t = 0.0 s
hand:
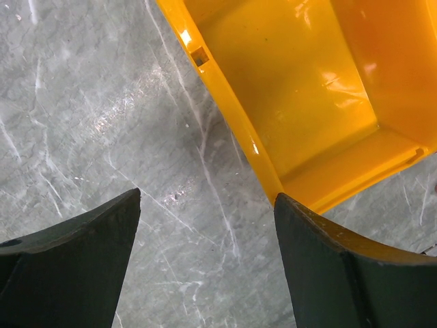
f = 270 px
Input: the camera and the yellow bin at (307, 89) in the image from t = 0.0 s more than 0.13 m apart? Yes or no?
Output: Yes.
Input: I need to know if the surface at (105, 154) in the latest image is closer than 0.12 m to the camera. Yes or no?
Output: No.
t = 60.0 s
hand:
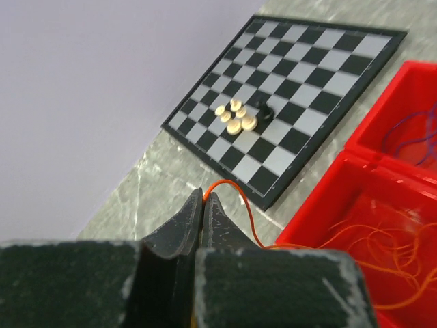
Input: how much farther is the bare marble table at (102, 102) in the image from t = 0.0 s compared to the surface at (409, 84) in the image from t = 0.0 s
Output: 0.037 m.
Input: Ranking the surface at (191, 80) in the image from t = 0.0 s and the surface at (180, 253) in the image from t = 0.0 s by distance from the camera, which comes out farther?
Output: The surface at (180, 253) in the image from t = 0.0 s.
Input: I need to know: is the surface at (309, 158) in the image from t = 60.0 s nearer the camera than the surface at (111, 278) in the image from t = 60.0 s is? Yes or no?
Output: No.
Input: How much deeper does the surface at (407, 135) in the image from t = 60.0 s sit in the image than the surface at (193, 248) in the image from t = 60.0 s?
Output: 0.244 m.
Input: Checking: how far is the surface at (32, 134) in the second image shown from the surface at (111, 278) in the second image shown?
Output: 0.533 m.
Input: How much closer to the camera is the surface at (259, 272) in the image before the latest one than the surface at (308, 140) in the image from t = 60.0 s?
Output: 0.109 m.
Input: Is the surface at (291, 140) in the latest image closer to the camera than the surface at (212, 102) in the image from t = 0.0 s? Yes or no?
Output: No.
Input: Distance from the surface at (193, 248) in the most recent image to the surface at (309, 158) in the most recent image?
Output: 0.324 m.
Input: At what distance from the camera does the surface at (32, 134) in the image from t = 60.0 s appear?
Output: 0.460 m.
